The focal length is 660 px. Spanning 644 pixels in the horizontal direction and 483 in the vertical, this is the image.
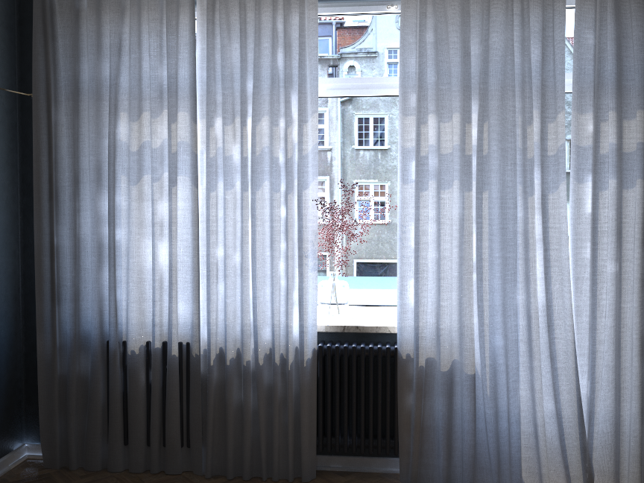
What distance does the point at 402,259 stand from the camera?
352 cm

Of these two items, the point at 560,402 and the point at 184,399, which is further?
the point at 184,399

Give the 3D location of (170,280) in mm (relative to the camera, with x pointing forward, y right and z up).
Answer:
(3635, -834, -215)

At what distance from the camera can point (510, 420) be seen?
3437 millimetres

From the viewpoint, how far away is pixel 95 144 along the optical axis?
367 cm

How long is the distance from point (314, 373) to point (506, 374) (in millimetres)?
1016

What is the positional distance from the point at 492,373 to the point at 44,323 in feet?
8.17

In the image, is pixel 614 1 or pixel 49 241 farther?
pixel 49 241

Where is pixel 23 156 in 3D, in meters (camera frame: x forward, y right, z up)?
(3.90, -1.76, 0.50)

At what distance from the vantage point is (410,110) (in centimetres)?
348

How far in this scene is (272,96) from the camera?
352 centimetres

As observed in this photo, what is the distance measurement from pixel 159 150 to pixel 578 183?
88.2 inches

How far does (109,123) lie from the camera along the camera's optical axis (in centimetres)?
365

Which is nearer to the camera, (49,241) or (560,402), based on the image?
(560,402)

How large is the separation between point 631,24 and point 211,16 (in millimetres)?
2170

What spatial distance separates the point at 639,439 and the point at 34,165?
3574mm

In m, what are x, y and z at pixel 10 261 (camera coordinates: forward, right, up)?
(3.83, -1.81, -0.11)

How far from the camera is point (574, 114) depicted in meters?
3.41

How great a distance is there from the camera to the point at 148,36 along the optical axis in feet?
11.9

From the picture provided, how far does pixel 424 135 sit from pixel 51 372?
8.07ft

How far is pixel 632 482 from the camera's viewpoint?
11.3ft
